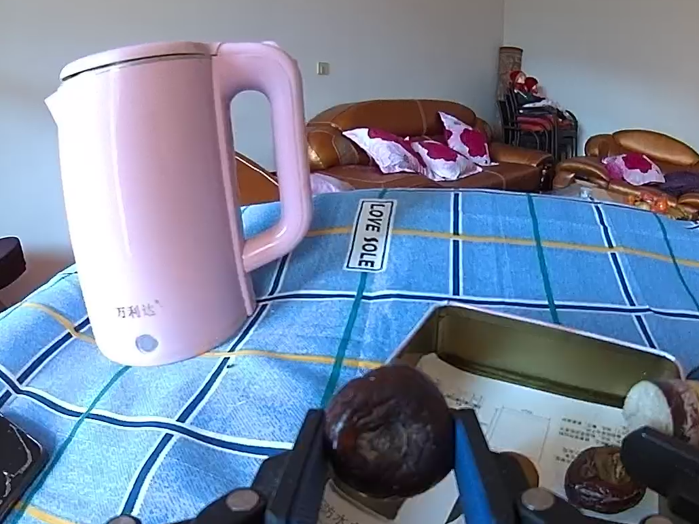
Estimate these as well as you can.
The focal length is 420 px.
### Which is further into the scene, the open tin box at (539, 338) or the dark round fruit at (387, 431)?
open tin box

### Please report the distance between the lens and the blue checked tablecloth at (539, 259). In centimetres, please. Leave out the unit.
35.2

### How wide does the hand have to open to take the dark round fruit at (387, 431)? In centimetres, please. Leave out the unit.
3.5

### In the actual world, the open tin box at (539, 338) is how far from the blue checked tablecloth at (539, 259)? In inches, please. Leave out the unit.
5.8

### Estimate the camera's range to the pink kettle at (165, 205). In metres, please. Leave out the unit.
0.228

